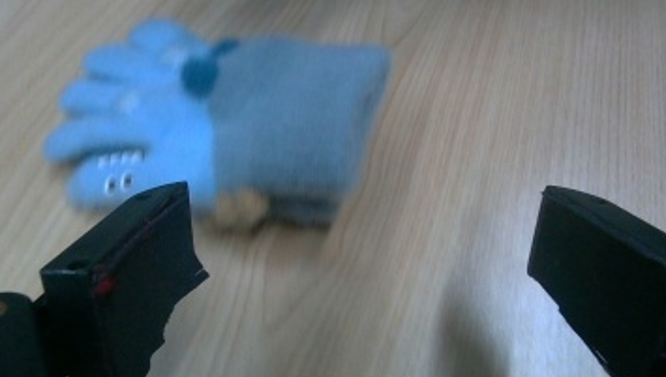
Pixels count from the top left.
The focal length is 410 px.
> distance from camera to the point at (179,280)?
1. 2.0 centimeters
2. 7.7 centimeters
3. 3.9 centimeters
2.
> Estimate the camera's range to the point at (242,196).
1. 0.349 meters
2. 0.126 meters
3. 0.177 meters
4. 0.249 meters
2.
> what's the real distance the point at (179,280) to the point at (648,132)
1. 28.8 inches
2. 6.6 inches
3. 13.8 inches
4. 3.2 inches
2.
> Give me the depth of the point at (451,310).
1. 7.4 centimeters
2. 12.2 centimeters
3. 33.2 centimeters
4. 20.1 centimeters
2.
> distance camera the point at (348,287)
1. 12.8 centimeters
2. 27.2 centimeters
1.
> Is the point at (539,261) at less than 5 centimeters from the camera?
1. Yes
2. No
2.
